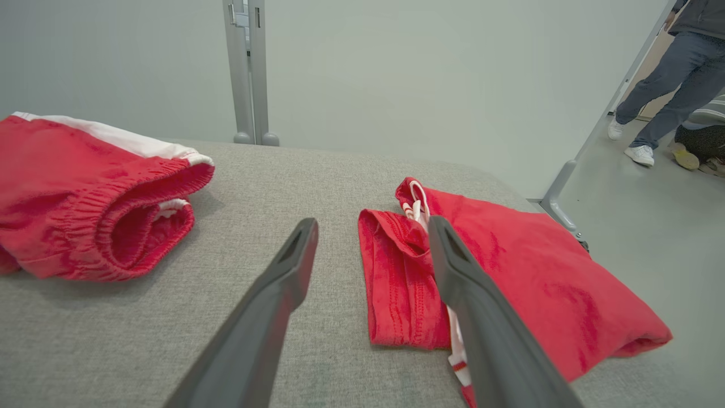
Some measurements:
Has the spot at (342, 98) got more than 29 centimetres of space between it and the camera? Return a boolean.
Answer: true
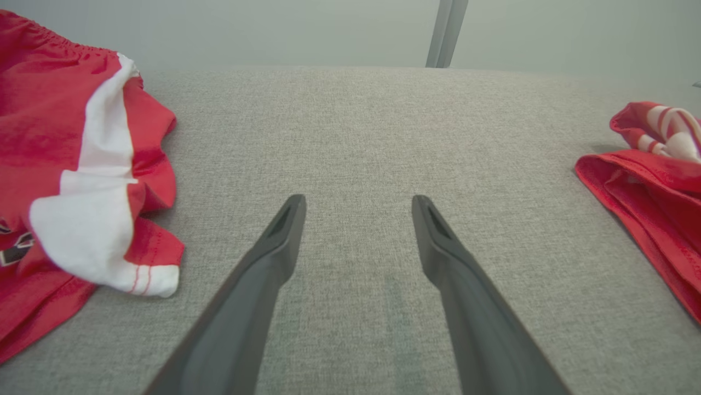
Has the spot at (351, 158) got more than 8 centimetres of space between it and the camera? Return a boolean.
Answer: true
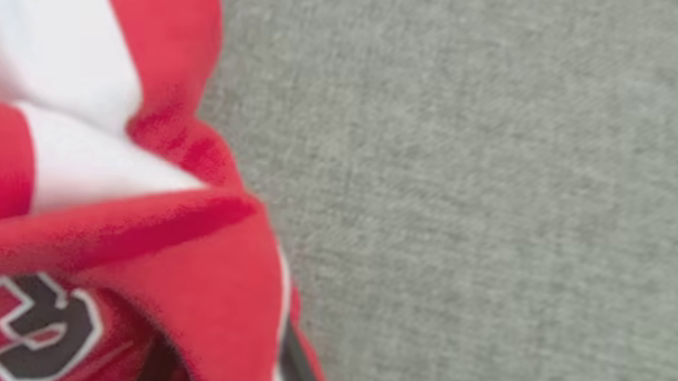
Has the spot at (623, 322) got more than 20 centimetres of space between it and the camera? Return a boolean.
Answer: false
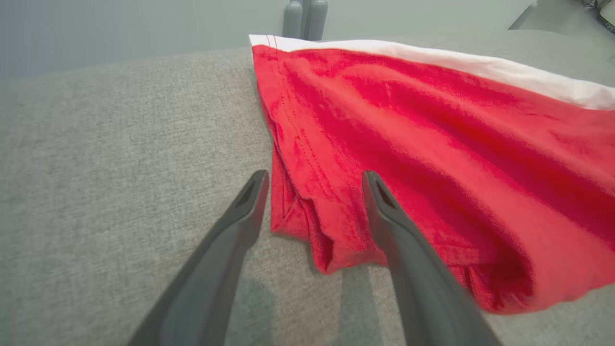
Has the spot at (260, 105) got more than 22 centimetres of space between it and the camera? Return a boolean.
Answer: false
